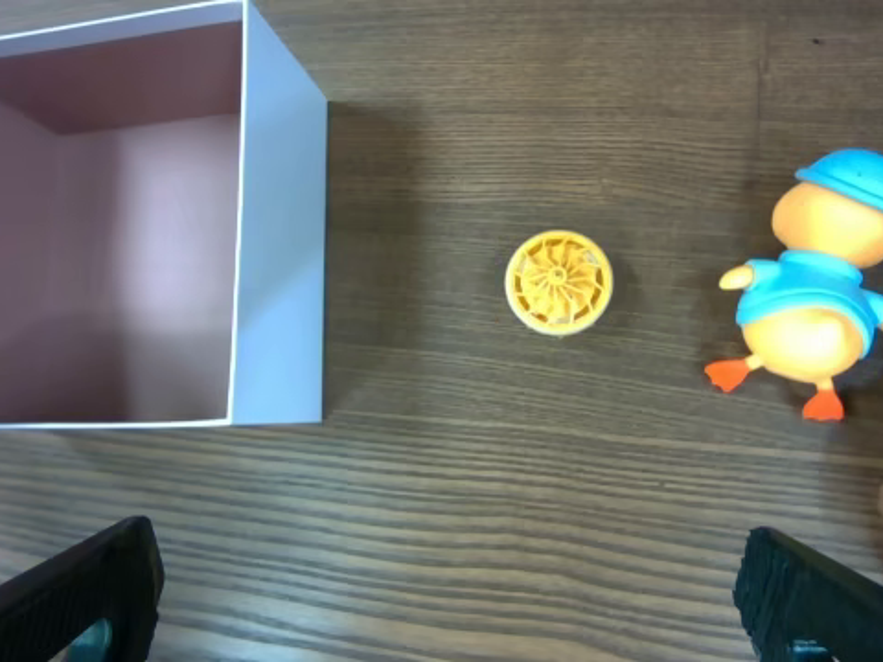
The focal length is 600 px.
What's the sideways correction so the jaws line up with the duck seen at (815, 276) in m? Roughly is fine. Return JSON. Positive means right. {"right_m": 0.15}
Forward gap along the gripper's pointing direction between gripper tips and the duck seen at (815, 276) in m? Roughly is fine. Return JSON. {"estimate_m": 0.17}
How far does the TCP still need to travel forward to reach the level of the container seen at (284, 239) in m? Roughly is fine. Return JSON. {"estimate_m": 0.21}
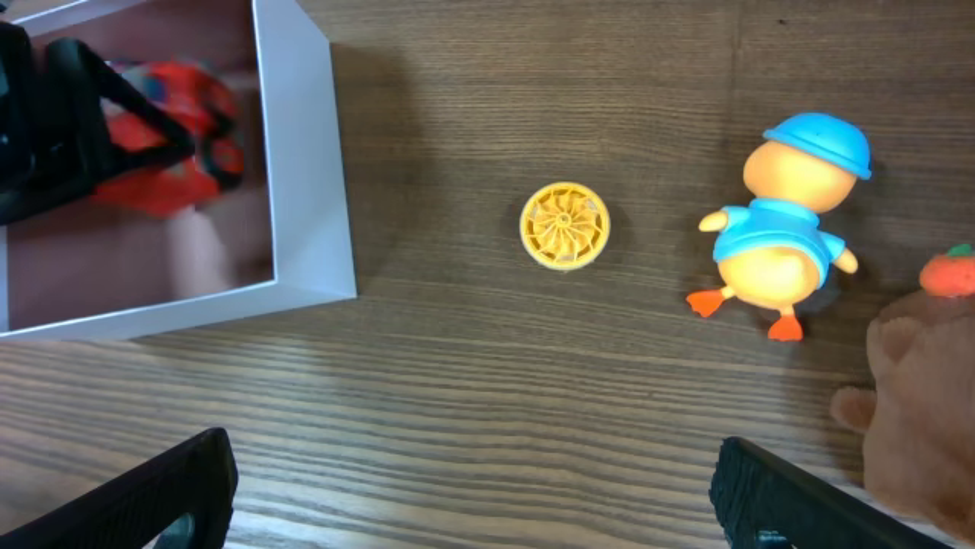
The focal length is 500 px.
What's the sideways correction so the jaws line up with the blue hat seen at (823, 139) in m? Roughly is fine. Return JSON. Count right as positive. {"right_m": 0.17}
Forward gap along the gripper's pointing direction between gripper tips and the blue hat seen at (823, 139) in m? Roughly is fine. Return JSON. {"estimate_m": 0.18}
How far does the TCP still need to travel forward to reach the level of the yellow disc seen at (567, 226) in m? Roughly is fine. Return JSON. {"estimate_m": 0.20}
